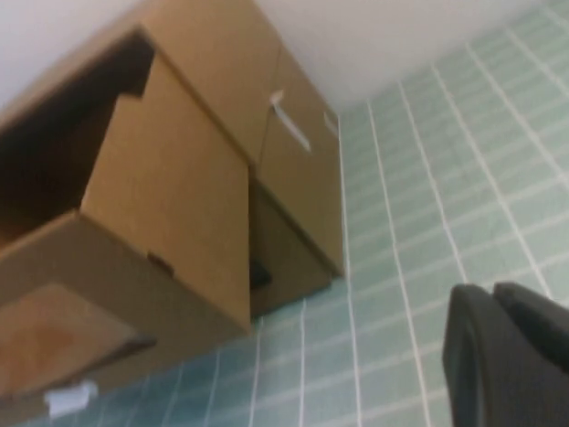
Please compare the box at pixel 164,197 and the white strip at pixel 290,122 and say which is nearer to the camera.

The box, it seems.

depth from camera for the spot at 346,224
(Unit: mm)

About 509 mm from the camera.

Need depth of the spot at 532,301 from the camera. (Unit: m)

The camera is 0.101 m from the spot at 532,301.

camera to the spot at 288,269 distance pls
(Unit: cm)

Its depth is about 44.5 cm.

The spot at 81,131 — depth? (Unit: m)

Estimated at 0.452 m.

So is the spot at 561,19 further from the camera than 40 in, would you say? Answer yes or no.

no

